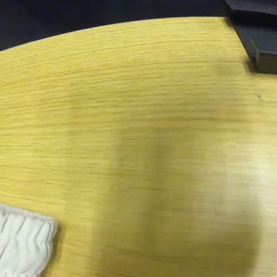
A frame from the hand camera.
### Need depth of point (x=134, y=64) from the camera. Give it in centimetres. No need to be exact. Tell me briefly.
The camera sees point (x=134, y=64) at a depth of 16 cm.

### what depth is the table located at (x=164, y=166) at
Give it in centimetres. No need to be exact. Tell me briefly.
In this image, the depth of the table located at (x=164, y=166) is roughly 13 cm.

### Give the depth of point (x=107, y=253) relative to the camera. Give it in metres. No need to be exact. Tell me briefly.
Measured from the camera, point (x=107, y=253) is 0.12 m away.

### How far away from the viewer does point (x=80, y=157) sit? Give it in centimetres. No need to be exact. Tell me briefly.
From the viewpoint of this photo, point (x=80, y=157) is 14 cm away.

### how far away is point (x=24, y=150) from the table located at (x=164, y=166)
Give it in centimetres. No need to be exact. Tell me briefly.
The actual distance between the table located at (x=164, y=166) and point (x=24, y=150) is close to 9 cm.

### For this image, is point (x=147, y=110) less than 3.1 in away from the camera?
no

